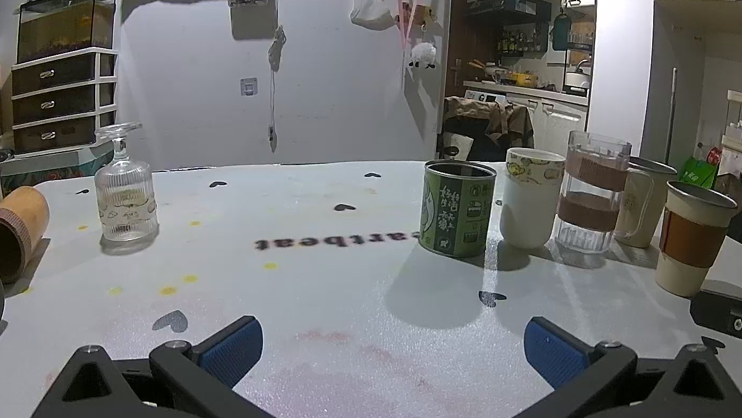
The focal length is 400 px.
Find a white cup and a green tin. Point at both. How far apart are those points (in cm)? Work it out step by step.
White cup: pixel (534, 173), depth ≈ 37.4 cm
Green tin: pixel (457, 197), depth ≈ 36.7 cm
Offset across the image ≈ 8.3 cm
Depth offset = 37.4 − 36.7 = 0.7 cm
Straight-line distance = √(offset across the image² + depth offset²) = √(8.3² + 0.7²) = 8.3 cm
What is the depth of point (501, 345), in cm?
26.0
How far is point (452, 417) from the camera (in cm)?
19.8
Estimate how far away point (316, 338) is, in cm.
25.7
